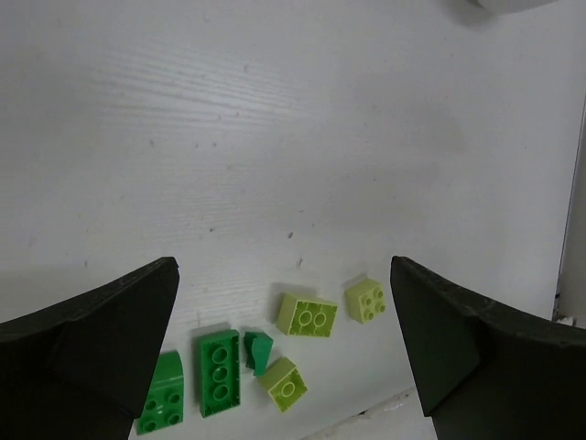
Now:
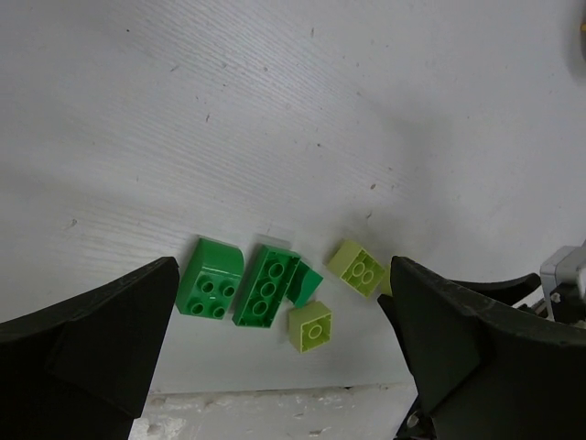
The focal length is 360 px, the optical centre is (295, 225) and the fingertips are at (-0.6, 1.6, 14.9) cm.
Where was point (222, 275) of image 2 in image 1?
[162, 385]
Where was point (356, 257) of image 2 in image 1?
[295, 310]
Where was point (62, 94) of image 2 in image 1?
out of view
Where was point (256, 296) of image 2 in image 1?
[213, 383]
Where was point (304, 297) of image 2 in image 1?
[261, 364]
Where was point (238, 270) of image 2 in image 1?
[178, 372]
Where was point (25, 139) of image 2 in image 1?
out of view
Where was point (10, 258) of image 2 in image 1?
out of view
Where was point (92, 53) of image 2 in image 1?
out of view
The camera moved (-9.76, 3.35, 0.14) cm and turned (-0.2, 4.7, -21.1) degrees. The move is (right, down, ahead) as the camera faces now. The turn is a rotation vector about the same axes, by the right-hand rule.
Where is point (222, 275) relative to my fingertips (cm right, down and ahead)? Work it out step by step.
Match in image 1: (162, 385)
Lens distortion: small
With the camera's turn undone = (162, 385) rotated by (0.2, -4.7, 21.1) degrees = (77, 324)
Parallax in x = 77 - 222 = -145 px
Pixels from centre = 77 - 295 = -218 px
Depth = (focal length * move right - pixels from centre * move ahead) / parallax = (360 * (-9.76) - (-218) * 0.14) / (-145) = (-3513.6 - (-30.52)) / (-145) = -3483.08 / (-145) = 24.0 cm
Right of the camera = (x - centre x) * depth / focal length = (222 - 295) * 24.0 / 360 = -4.9 cm
Down from the camera = (y - centre y) * depth / focal length = (275 - 225) * 24.0 / 360 = 3.3 cm
Offset = (right, down, depth) - fingertips = (-4.9, 3.3, 24.0) - (-0.6, 1.6, 14.9) = (-4.3, 1.7, 9.1) cm
Would the fingertips close on that exact spot? no
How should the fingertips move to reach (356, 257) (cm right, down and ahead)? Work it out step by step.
Match in image 1: (295, 310)
Lens distortion: small
With the camera's turn undone = (295, 310) rotated by (0.2, -4.7, 21.1) degrees = (235, 298)
Parallax in x = 235 - 356 = -121 px
Pixels from centre = 235 - 295 = -60 px
Depth = (focal length * move right - pixels from centre * move ahead) / parallax = (360 * (-9.76) - (-60) * 0.14) / (-121) = (-3513.6 - (-8.4)) / (-121) = -3505.2 / (-121) = 29.0 cm
Right of the camera = (x - centre x) * depth / focal length = (356 - 295) * 29.0 / 360 = 4.9 cm
Down from the camera = (y - centre y) * depth / focal length = (257 - 225) * 29.0 / 360 = 2.6 cm
Offset = (right, down, depth) - fingertips = (4.9, 2.6, 29.0) - (-0.6, 1.6, 14.9) = (5.5, 1.0, 14.1) cm
Would the fingertips close on that exact spot? no
